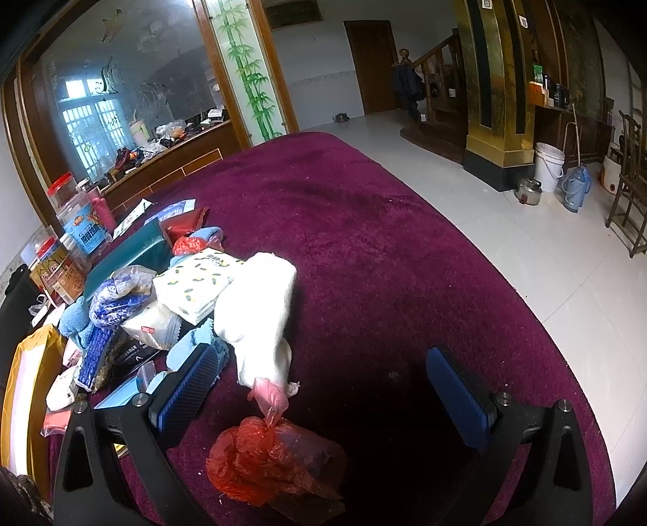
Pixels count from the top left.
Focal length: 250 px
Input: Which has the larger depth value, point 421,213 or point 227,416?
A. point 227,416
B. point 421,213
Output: B
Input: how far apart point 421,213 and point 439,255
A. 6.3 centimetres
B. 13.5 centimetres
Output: A
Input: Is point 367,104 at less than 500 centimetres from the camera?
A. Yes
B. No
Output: A
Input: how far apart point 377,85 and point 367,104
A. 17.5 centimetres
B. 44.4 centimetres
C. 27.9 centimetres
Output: B
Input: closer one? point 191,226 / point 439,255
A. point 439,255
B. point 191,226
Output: A
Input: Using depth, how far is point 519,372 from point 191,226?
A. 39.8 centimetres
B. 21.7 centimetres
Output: A
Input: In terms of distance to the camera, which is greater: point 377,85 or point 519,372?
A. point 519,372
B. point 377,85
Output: B
